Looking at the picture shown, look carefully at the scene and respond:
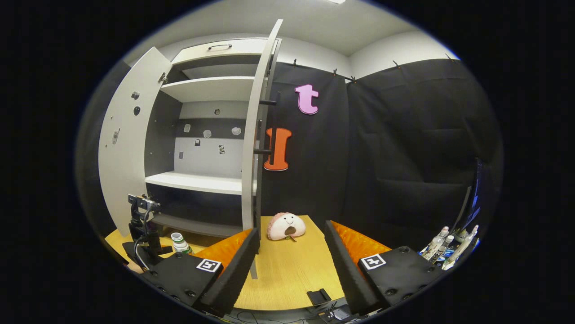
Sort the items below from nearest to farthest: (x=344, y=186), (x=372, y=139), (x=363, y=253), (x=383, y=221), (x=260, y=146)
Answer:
(x=363, y=253), (x=260, y=146), (x=383, y=221), (x=372, y=139), (x=344, y=186)

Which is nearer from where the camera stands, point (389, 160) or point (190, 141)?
point (190, 141)

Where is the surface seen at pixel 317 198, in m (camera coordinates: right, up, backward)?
(0.214, -0.268, -1.005)

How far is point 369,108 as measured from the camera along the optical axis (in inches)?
35.53

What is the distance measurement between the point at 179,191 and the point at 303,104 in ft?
3.42

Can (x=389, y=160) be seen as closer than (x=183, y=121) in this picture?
No

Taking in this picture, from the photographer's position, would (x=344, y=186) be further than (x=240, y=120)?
Yes

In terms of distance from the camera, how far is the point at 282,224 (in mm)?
666

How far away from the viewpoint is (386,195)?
0.78m

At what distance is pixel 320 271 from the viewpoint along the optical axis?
0.44 metres

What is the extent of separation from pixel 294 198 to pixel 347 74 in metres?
1.39

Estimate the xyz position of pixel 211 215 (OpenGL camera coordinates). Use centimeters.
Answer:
(-38.2, -28.0, -60.5)

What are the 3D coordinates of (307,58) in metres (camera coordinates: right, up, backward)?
(0.210, 1.300, -1.124)

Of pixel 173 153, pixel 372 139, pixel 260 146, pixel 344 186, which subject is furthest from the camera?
pixel 344 186

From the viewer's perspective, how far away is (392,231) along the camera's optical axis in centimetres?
67.4

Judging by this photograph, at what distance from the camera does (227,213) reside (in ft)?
2.17

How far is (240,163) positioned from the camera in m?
0.71

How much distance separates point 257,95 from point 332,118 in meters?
0.94

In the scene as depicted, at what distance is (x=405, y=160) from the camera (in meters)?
0.68

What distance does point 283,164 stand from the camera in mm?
924

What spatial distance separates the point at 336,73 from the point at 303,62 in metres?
0.34

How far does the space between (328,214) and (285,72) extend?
51.99 inches

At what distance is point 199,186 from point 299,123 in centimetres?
77.6
